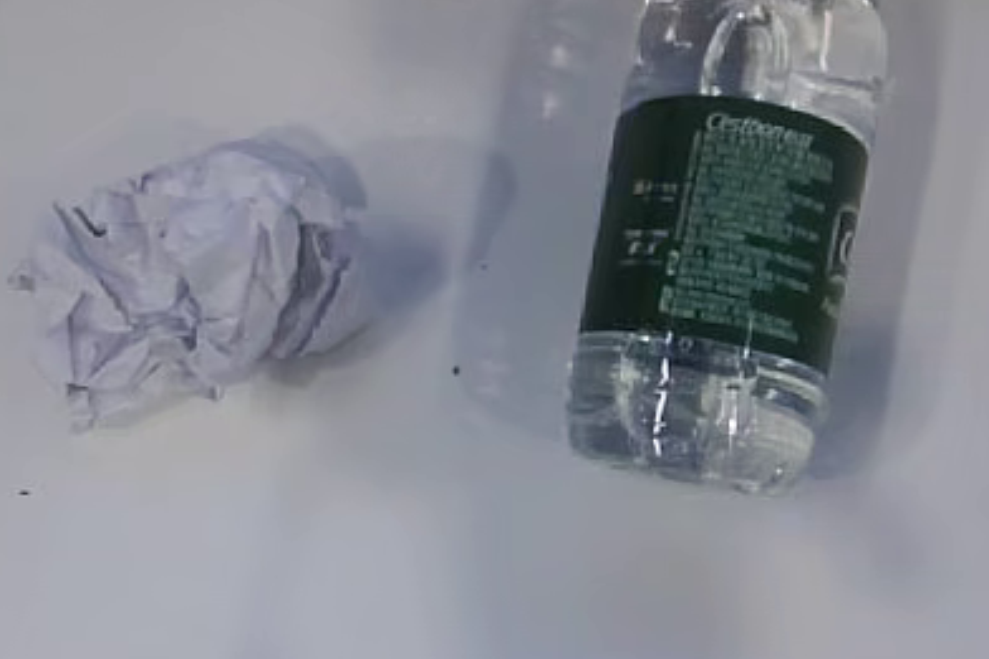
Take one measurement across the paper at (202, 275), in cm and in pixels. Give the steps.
Real span: about 9.0 cm
Opposite edges: (45, 331), (366, 218)
Span in pixels = sqrt((366 - 45)^2 + (331 - 218)^2) = 340 px
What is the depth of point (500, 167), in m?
0.338
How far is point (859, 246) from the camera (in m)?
0.320
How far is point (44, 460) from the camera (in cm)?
35.4
